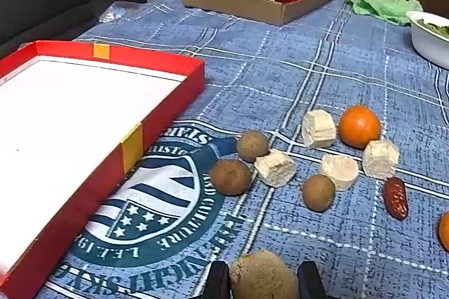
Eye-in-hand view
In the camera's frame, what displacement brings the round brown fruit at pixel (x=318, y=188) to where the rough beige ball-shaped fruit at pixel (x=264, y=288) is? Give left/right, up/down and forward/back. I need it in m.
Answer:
0.035 m left, then 0.035 m down, then 0.087 m back
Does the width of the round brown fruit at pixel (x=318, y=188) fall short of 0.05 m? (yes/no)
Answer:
Yes
